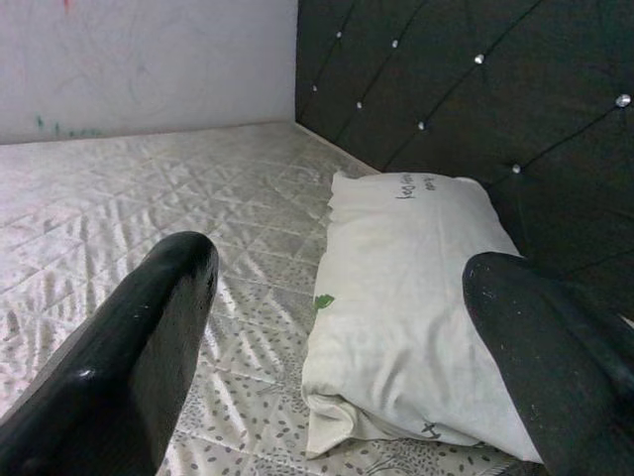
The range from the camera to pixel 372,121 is 1108 millimetres.
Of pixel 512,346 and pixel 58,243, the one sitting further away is pixel 58,243.
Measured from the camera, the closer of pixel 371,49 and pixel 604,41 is pixel 604,41.
